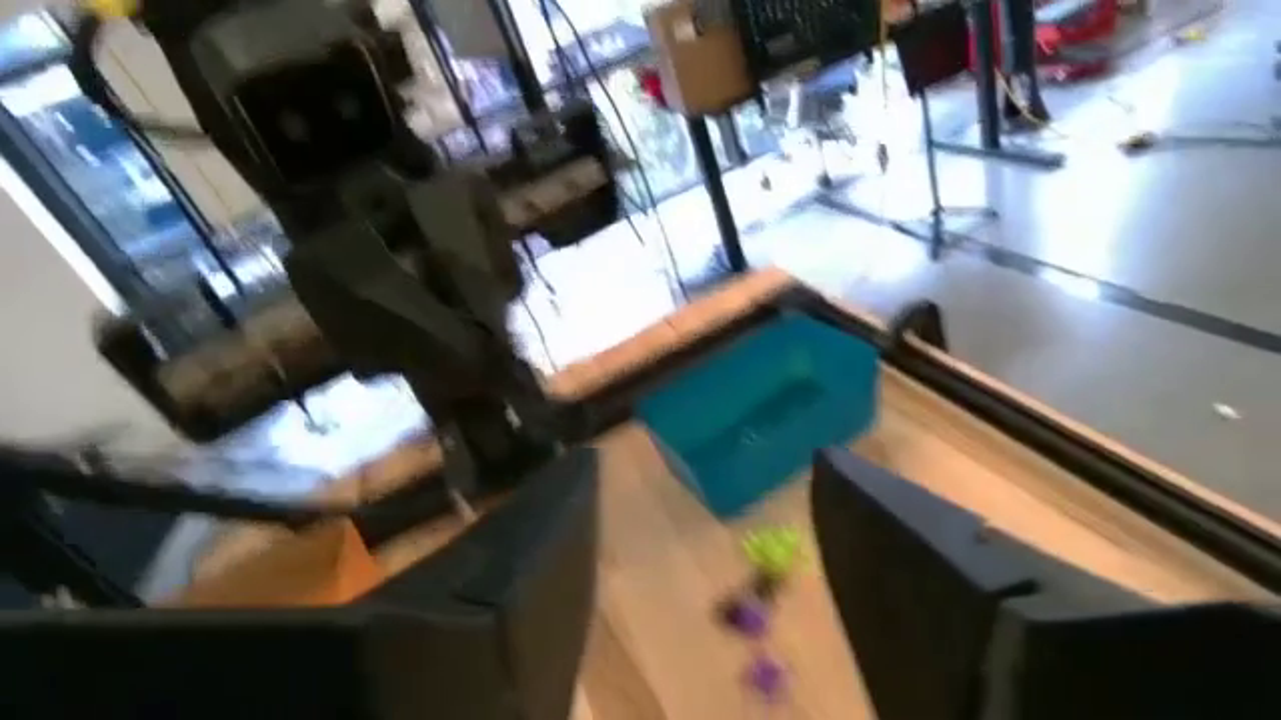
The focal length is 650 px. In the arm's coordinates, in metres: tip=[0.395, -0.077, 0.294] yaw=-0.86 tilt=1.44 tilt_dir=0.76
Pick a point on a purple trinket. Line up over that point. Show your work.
Purple trinket: at (751, 619)
Going straight down, the gripper lands: below the image
Error right in the image ≈ -0.040 m
Error up in the image ≈ 0.213 m
Image right, in the arm's axes = (cos(yaw), sin(yaw)) = (cos(-0.86), sin(-0.86)) = (0.652, -0.758)
Image up, in the arm's axes = (-sin(yaw), cos(yaw)) = (0.758, 0.652)
Move = error right · image right + error up · image up = -0.040 · (0.652, -0.758) + 0.213 · (0.758, 0.652) = (0.135, 0.169) m
Goal = tip + move = (0.395, -0.077) + (0.135, 0.169) = (0.530, 0.092) m
Length of the move = √(0.135² + 0.169²) = 0.216 m
Lined up before moving (within 0.02 m)? 0.216 ≥ 0.02, so no
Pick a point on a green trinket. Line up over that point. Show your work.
Green trinket: at (771, 545)
Going straight down, the gripper lands: below the image
Error right in the image ≈ -0.016 m
Error up in the image ≈ 0.268 m
Image right, in the arm's axes = (cos(yaw), sin(yaw)) = (cos(-0.86), sin(-0.86)) = (0.652, -0.758)
Image up, in the arm's axes = (-sin(yaw), cos(yaw)) = (0.758, 0.652)
Move = error right · image right + error up · image up = -0.016 · (0.652, -0.758) + 0.268 · (0.758, 0.652) = (0.193, 0.187) m
Goal = tip + move = (0.395, -0.077) + (0.193, 0.187) = (0.588, 0.110) m
Length of the move = √(0.193² + 0.187²) = 0.269 m
Lined up before moving (within 0.02 m)? 0.269 ≥ 0.02, so no
